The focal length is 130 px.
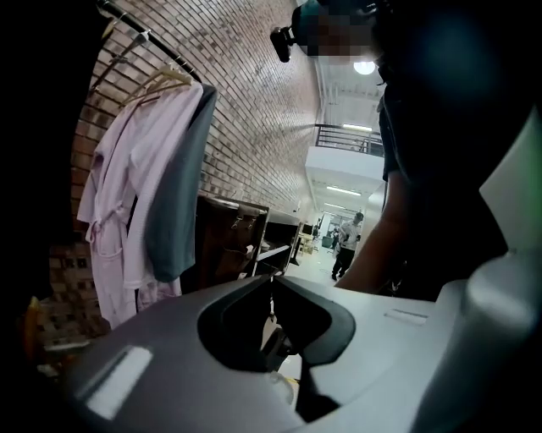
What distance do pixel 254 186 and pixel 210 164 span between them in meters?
0.61

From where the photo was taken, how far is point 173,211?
225mm

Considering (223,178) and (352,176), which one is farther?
(352,176)

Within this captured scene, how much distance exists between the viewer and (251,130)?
1.03 metres

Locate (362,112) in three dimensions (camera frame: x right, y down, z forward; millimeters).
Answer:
(3192, -3581, 3135)

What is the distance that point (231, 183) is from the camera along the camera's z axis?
101.0 centimetres

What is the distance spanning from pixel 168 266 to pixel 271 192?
1.60 meters

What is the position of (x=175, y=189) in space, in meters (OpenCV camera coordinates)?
(-0.193, -0.052, 0.222)

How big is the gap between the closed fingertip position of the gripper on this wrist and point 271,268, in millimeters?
1352

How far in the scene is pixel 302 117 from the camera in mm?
2175

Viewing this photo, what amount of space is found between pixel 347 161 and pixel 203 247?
3.46m

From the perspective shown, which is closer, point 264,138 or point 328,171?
point 264,138

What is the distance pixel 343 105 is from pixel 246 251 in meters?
5.55

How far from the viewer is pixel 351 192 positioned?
3.96 metres

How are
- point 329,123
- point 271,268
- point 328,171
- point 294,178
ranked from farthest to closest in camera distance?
1. point 329,123
2. point 328,171
3. point 294,178
4. point 271,268

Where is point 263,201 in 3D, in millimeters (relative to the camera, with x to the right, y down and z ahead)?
(-90, -167, 1613)

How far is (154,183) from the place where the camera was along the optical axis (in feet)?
0.62

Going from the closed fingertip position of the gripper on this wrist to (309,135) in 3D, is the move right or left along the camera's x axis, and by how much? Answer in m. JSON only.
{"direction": "right", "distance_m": 0.983}

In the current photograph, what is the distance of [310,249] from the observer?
4.75 meters

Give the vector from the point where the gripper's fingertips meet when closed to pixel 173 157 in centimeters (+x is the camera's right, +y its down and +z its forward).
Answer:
(-20.4, -16.8, 9.7)

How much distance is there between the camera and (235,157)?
970mm

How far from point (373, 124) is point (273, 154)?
4.56 m

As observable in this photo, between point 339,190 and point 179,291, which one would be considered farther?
point 339,190

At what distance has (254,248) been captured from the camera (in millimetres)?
604

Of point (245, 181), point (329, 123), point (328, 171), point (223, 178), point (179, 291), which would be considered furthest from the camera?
point (329, 123)

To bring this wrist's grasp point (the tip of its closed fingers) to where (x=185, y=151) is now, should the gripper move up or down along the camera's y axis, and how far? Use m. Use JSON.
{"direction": "up", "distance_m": 0.186}

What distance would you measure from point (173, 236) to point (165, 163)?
149 millimetres
